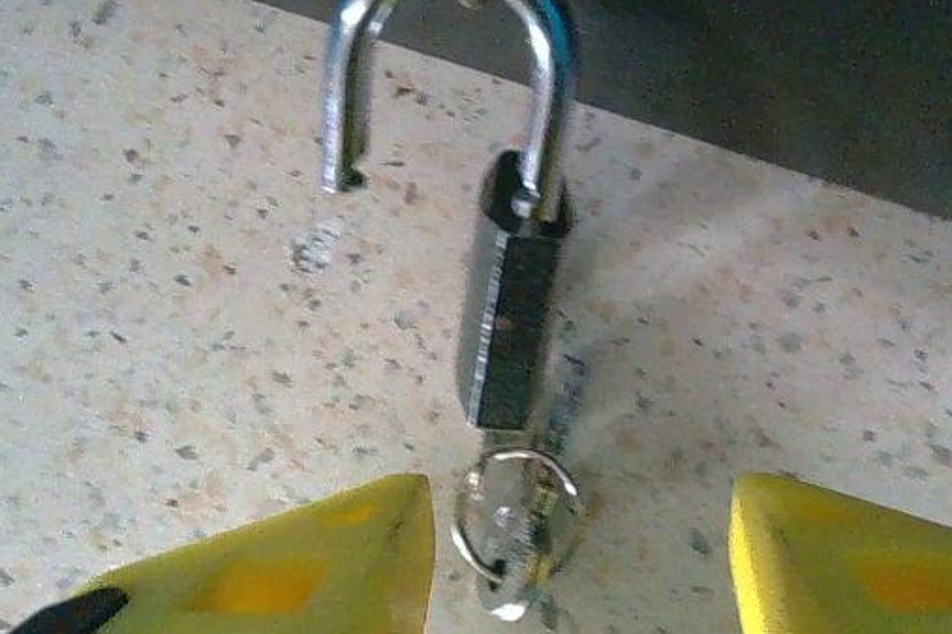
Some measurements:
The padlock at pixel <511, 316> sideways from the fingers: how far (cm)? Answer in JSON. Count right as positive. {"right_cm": -0.9}
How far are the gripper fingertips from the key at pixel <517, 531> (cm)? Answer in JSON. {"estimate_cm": 3.0}
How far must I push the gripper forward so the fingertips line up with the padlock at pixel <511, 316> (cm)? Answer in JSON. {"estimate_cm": 1.0}
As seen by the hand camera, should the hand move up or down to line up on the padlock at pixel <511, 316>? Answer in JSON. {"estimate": "up"}
